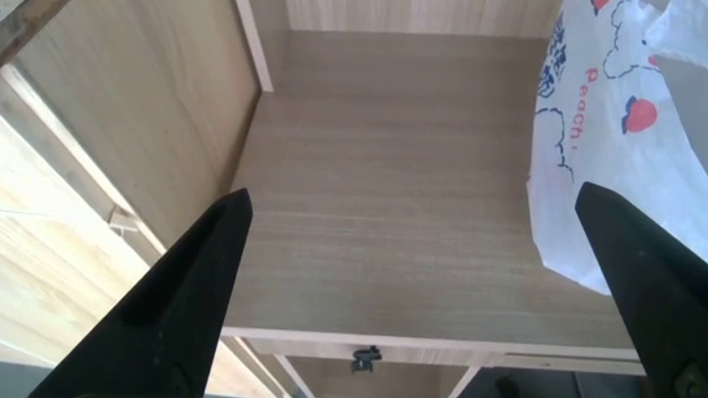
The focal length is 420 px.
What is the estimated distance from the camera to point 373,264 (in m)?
0.432

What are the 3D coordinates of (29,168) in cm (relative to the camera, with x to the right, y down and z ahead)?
(-21.3, -2.0, 29.1)

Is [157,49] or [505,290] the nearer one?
[157,49]

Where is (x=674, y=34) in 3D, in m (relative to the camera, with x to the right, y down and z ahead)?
(0.325, -0.168, 0.431)

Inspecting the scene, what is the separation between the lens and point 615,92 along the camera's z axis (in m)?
0.342

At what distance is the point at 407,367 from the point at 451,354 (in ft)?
1.600

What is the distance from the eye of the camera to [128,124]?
1.132 feet

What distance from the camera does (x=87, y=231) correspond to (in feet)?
1.172

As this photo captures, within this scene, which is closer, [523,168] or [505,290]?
[505,290]

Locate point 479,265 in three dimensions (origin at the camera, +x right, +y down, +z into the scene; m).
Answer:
(0.125, 0.068, 0.427)

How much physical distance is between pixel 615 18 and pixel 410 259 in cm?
27.8

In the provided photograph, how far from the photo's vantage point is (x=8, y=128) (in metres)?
0.259

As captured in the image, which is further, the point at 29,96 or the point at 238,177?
the point at 238,177

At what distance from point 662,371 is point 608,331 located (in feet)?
1.149

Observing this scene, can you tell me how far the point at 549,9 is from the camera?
2.010ft

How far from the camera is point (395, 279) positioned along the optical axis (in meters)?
0.421

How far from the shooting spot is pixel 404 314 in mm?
399

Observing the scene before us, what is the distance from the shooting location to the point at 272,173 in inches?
19.90

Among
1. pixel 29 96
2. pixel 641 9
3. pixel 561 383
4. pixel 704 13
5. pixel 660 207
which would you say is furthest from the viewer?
pixel 561 383

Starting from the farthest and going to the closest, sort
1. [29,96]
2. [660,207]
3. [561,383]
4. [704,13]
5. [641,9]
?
[561,383], [704,13], [641,9], [660,207], [29,96]

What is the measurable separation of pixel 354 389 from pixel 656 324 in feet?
2.965

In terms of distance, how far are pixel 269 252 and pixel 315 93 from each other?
0.797 ft

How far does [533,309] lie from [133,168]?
1.224ft
